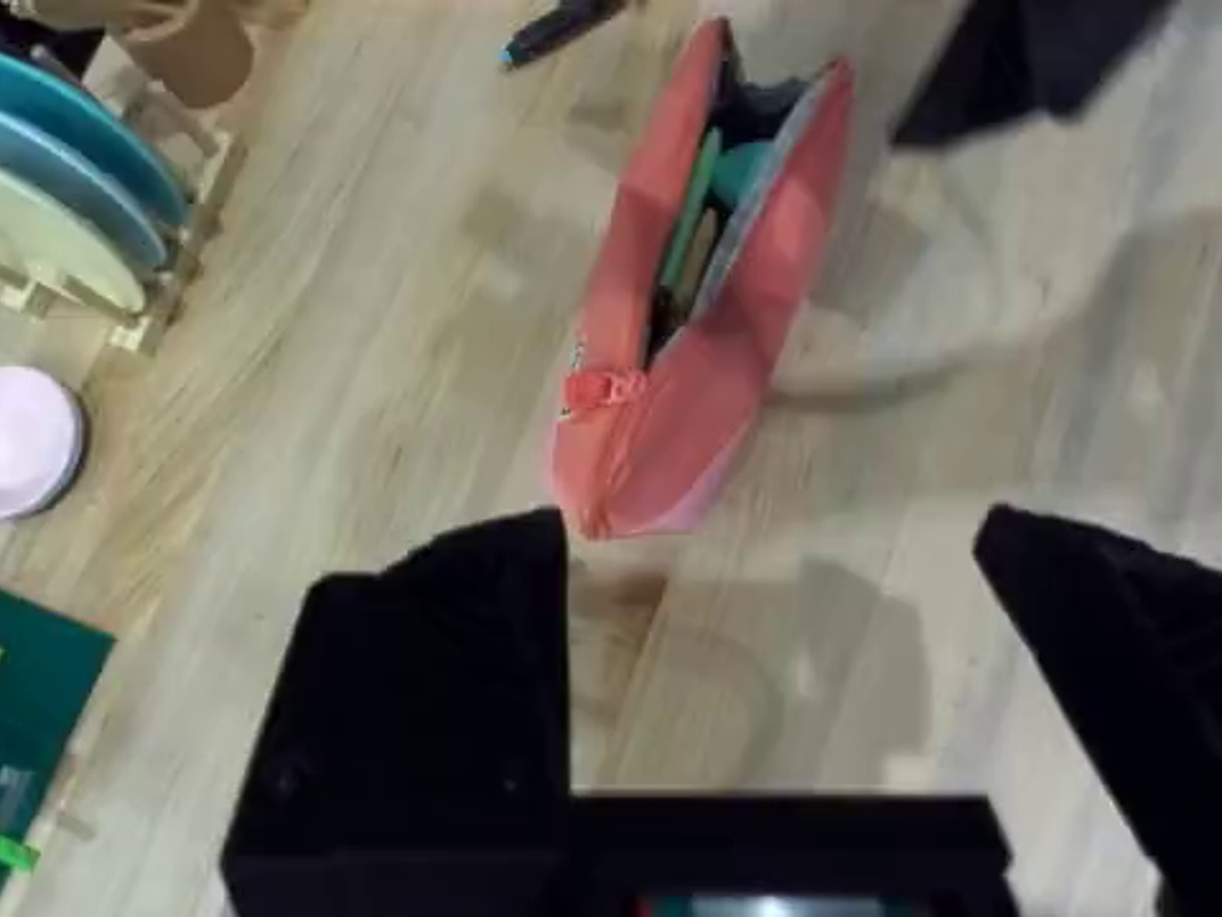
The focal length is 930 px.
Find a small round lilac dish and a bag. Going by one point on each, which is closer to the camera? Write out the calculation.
Small round lilac dish: at (6, 424), depth: about 47.3 cm
Bag: at (663, 396), depth: about 36.3 cm
Depths: 36.3 < 47.3
Closer to the camera: bag
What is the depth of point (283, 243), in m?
0.49
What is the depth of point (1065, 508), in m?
0.43
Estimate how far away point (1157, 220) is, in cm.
45.0
